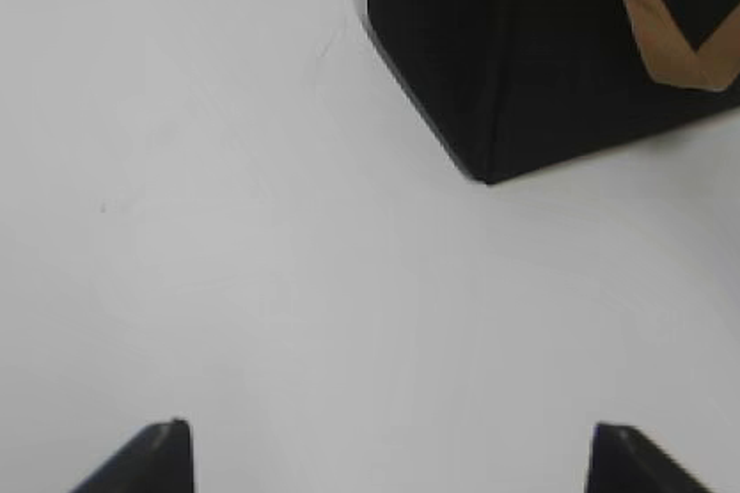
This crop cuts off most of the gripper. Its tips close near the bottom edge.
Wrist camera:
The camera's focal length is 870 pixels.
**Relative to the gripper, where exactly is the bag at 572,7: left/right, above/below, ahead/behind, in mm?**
88 mm to the right, 34 mm up and 321 mm forward, relative to the hand.

